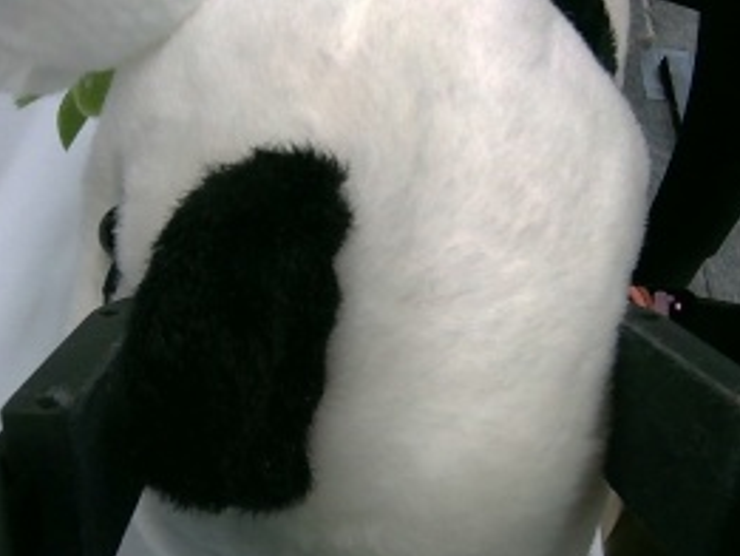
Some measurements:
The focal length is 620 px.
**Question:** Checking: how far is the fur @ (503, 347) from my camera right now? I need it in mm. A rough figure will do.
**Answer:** 78 millimetres

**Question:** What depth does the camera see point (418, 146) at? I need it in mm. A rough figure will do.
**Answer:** 77 millimetres

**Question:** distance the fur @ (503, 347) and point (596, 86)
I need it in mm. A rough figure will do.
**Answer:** 38 millimetres

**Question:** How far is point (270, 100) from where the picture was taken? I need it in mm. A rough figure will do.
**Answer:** 78 millimetres

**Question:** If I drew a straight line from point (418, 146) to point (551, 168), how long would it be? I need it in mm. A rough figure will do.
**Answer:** 17 millimetres

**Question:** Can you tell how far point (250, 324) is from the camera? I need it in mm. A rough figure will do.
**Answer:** 73 millimetres

